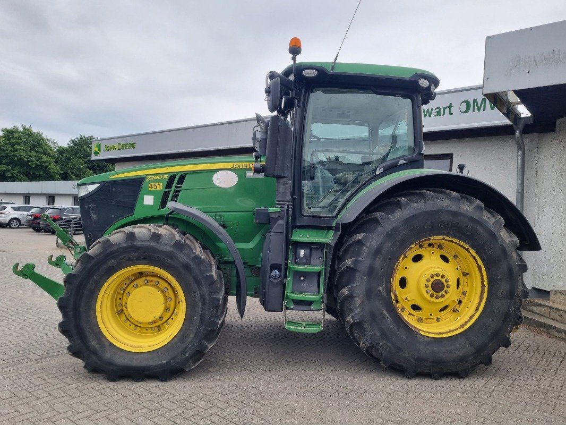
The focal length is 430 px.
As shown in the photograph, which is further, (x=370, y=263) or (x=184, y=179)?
(x=184, y=179)

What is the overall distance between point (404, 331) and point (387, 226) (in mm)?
924

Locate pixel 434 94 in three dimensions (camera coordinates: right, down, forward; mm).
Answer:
(1539, -1204, 4418)

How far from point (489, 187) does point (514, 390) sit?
176cm

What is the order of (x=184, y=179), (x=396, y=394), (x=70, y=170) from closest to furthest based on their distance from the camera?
(x=396, y=394), (x=184, y=179), (x=70, y=170)

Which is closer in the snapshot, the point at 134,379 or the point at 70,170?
the point at 134,379

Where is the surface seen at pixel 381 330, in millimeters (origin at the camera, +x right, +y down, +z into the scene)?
(846, 1010, 3725)

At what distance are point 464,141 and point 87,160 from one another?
226 ft

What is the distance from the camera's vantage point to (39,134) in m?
65.1

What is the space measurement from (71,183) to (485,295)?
43.0 m

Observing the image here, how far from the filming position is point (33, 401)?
3.23 metres

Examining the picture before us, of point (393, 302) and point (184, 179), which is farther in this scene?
point (184, 179)

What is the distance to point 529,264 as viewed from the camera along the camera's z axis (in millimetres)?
7406

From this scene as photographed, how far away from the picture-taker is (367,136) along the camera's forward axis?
4.29 metres

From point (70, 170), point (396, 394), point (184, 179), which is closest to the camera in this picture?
point (396, 394)

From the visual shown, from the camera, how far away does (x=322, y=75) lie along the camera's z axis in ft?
13.3

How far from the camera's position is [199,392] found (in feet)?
11.3

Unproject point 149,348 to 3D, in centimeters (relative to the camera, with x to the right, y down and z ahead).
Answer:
(-114, 117, 373)

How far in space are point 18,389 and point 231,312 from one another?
318 centimetres

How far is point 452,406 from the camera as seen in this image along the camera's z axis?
326cm

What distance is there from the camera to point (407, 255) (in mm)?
3965

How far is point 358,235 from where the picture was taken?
3846 millimetres

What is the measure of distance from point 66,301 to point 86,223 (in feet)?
4.07
